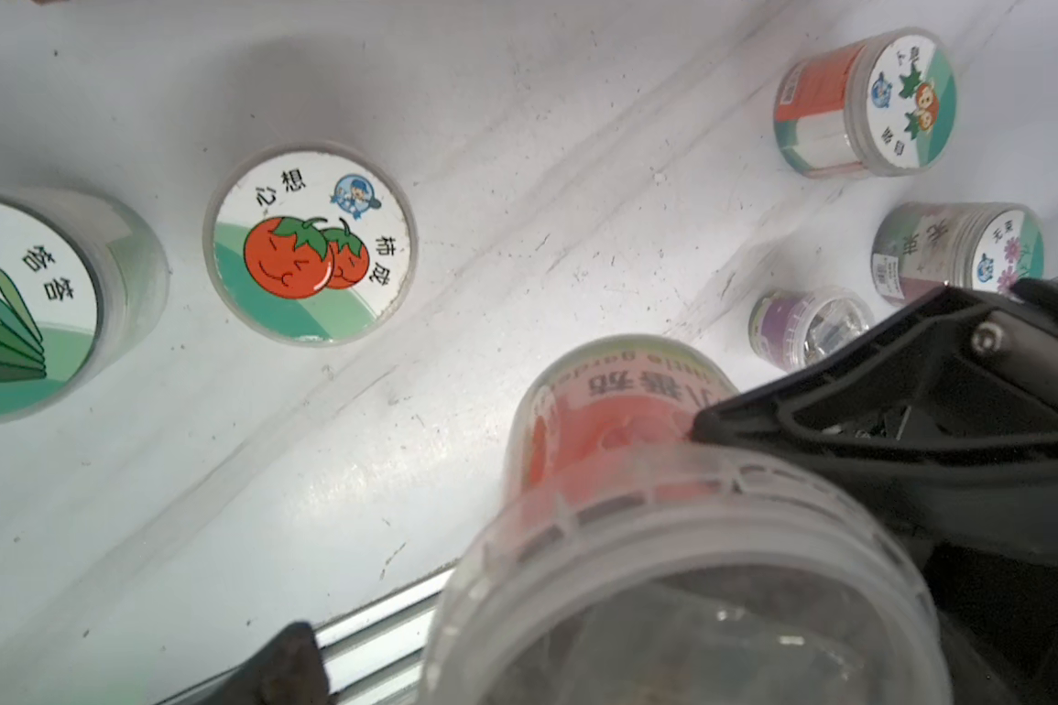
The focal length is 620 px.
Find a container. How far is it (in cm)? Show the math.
Position in the image: (864, 102)
Opposite edges: (846, 47), (886, 175)
Size in pixels = √((886 - 846)² + (175 - 47)²) = 134 px
Physical size ≈ 7.9 cm
Depth = focal length · physical size / size in pixels = 620 · 7.9 / 134 = 36.6 cm
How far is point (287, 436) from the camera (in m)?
0.347
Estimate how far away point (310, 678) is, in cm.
9.3
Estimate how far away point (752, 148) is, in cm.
43.8
